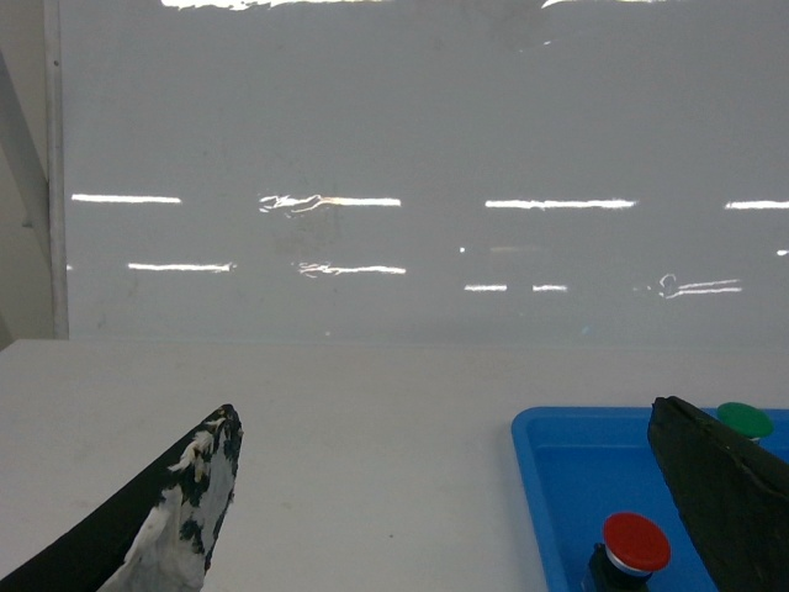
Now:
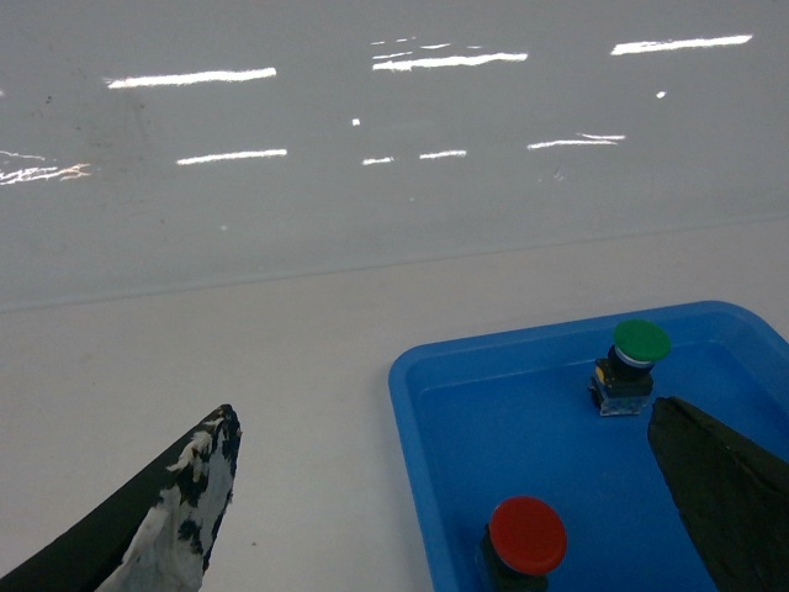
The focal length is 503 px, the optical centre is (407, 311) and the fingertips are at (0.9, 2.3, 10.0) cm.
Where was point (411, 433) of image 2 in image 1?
[530, 471]
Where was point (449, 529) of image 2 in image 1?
[562, 553]
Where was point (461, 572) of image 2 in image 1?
[570, 588]
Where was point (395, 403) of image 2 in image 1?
[516, 447]
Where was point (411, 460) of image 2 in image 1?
[530, 491]
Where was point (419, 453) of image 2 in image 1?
[538, 484]
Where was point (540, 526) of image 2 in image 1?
[647, 536]
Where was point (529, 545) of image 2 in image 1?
[637, 547]
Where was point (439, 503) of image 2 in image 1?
[554, 528]
